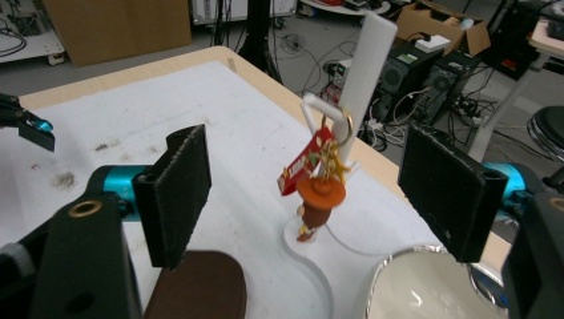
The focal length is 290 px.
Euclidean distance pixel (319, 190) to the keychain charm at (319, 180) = 0.9 cm
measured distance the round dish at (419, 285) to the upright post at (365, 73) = 20.5 cm
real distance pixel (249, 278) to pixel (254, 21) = 126.3 cm
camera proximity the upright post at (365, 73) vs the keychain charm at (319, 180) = The upright post
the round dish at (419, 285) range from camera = 26.5 cm
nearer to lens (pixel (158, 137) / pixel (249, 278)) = Pixel (249, 278)
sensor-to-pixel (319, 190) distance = 22.8 cm
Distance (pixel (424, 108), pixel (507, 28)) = 141.6 cm
